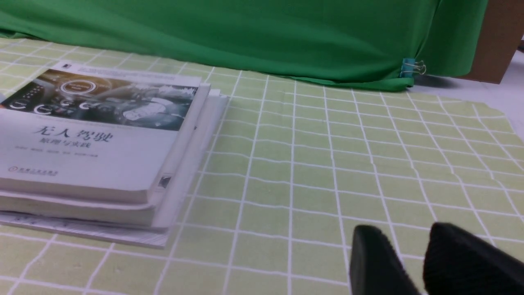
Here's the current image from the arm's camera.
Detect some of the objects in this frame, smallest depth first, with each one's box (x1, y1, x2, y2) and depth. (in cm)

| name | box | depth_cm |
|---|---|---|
| white paperback book | [0, 89, 228, 248] | 34.5 |
| white paperback book | [0, 62, 210, 206] | 37.1 |
| green cloth | [0, 0, 487, 91] | 61.0 |
| blue binder clip | [400, 58, 426, 78] | 61.9 |
| brown cardboard box | [459, 0, 524, 84] | 63.7 |

